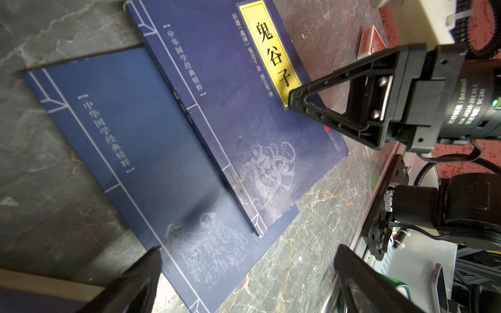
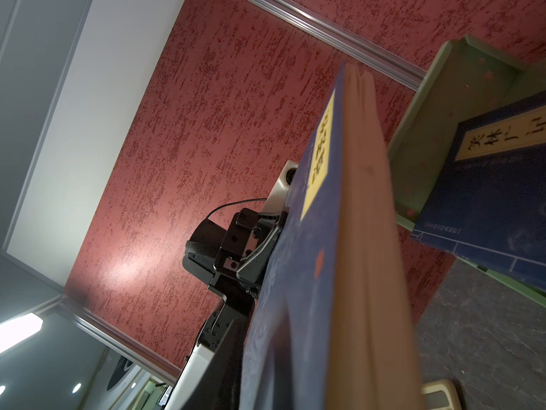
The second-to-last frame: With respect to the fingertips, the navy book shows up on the left side of the frame.
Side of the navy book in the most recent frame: right.
